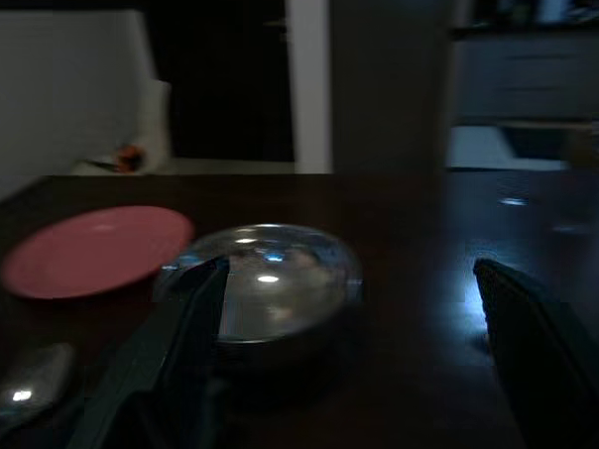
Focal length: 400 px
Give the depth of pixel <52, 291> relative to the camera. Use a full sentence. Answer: The distance between the camera and pixel <52, 291> comes out to 437 mm.
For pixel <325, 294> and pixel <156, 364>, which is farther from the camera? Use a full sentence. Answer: Between pixel <325, 294> and pixel <156, 364>, the one lying at greater depth is pixel <325, 294>.
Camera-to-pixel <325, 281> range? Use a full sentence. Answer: Relative to the camera, pixel <325, 281> sits at a depth of 344 mm.
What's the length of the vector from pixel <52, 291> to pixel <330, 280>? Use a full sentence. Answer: In the real scene, pixel <52, 291> and pixel <330, 280> are separated by 307 mm, point to point.
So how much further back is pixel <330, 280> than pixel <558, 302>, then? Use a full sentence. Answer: Depth-wise, pixel <330, 280> exceeds pixel <558, 302> by 263 mm.
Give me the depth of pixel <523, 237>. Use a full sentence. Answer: In camera coordinates, pixel <523, 237> has a depth of 483 mm.
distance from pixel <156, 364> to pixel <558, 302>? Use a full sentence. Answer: From pixel <156, 364> to pixel <558, 302> it is 77 mm.
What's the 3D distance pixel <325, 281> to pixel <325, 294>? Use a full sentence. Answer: A straight line from pixel <325, 281> to pixel <325, 294> would be 15 mm long.
